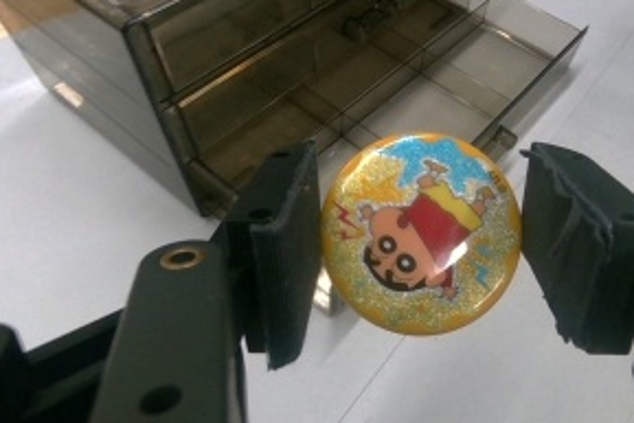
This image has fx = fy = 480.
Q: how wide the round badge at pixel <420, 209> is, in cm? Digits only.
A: 3.9
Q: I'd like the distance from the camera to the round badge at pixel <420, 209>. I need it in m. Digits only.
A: 0.093
